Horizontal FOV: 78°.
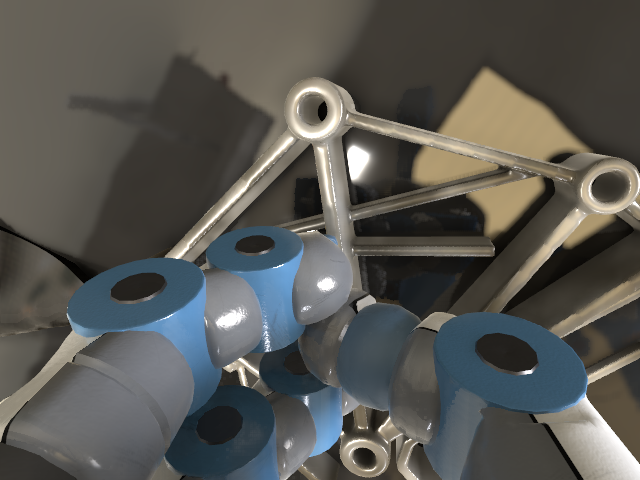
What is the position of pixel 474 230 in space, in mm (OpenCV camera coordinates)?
(50, -3, 128)

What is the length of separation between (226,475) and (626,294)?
0.356 feet

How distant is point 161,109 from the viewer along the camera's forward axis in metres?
0.139

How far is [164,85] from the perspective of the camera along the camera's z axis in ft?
0.448

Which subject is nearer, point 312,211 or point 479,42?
point 479,42

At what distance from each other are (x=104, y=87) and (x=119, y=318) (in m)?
0.111

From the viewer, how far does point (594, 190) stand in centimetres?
11.4

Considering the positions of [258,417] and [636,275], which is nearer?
[258,417]

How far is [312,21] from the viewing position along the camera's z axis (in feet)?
0.398

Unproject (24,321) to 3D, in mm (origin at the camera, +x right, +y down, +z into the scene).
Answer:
(-128, 35, 173)

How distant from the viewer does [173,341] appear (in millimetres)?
67

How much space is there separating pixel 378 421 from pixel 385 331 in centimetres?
6.4

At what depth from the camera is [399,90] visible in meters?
0.122

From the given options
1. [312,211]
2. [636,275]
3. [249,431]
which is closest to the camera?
[249,431]

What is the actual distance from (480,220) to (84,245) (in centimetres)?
15.2

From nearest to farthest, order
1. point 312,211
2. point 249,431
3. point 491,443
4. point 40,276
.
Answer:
point 491,443, point 249,431, point 312,211, point 40,276

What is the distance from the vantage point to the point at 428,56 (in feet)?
0.384

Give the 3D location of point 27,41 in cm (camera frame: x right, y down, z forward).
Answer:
(-10.5, -7.1, 14.3)

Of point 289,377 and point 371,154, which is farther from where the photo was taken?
point 371,154

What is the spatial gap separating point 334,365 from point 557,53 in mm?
103

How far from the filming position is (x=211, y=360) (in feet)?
0.250

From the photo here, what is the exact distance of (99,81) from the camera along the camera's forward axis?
0.464ft
